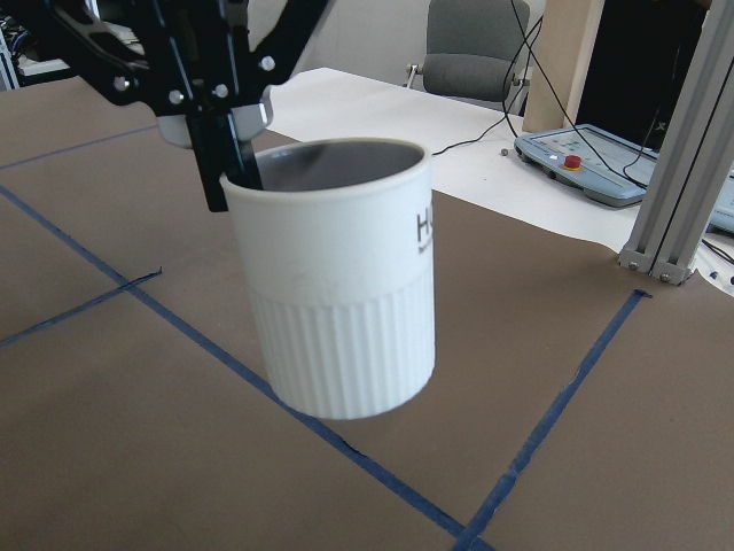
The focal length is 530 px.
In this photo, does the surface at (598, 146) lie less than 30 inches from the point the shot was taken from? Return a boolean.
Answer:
false
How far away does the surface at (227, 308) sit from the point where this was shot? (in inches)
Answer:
20.3 inches
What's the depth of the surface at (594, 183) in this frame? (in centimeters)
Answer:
94.2 centimeters
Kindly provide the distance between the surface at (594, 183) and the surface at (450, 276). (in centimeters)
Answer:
51.3 centimeters
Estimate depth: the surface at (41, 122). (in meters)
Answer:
0.930 meters
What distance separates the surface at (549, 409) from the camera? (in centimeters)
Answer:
42.1 centimeters
